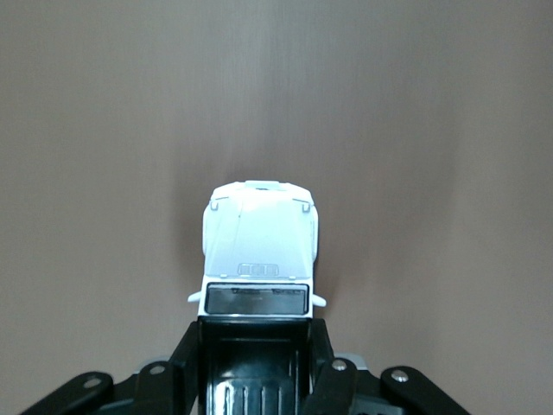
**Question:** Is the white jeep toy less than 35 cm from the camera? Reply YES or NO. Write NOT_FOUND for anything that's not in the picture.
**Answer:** YES.

